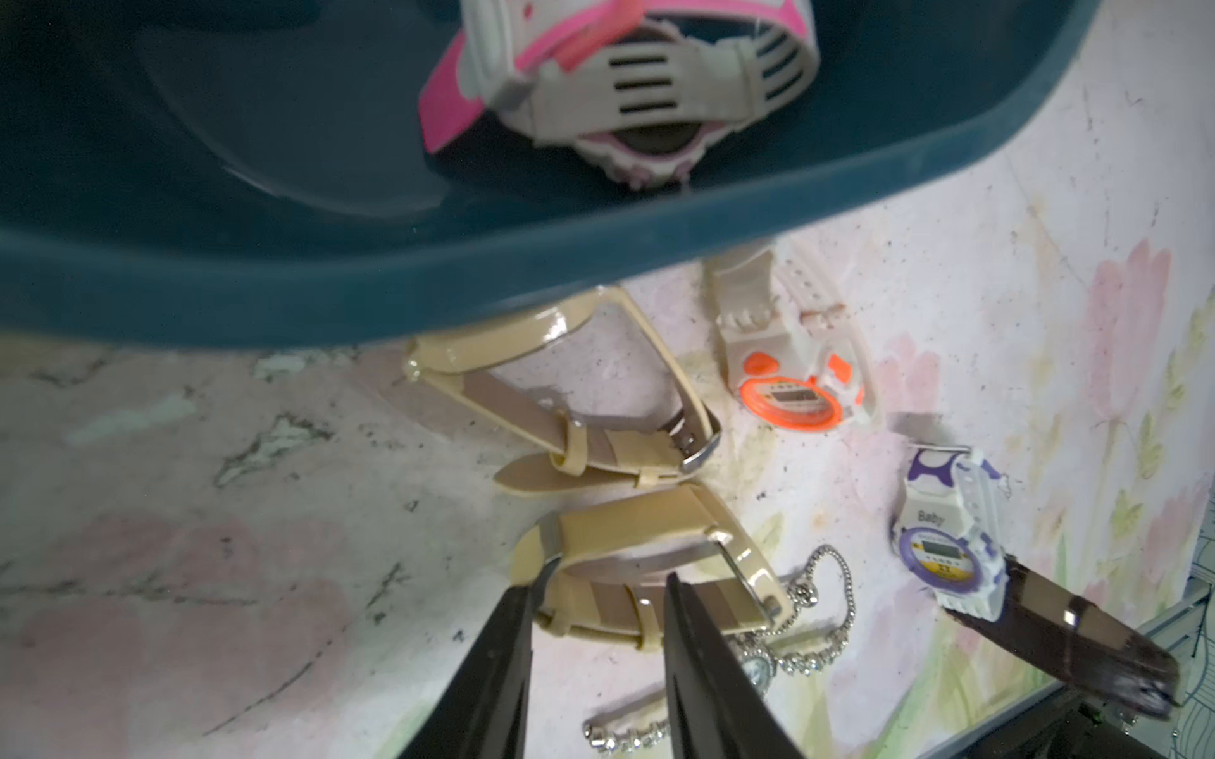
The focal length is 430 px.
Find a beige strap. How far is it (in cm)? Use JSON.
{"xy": [597, 610], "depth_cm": 10.7}
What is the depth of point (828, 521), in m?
0.161
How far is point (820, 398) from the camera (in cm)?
10.9
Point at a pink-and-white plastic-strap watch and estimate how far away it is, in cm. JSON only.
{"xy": [538, 59], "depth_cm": 6.3}
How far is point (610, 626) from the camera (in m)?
0.106
